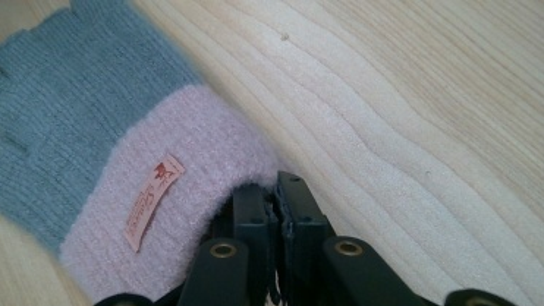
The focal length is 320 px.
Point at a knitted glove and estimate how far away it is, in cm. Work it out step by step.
Location: (96, 104)
Edges: (21, 225), (179, 56)
Apparent span = √((179 − 21)² + (225 − 56)²) = 231 px
Actual span ≈ 9.6 cm
Depth = focal length × actual span / apparent span = 320 × 9.6 / 231 = 13.3 cm
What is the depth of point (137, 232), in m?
0.099
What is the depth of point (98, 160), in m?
0.123
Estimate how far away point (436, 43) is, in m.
0.148
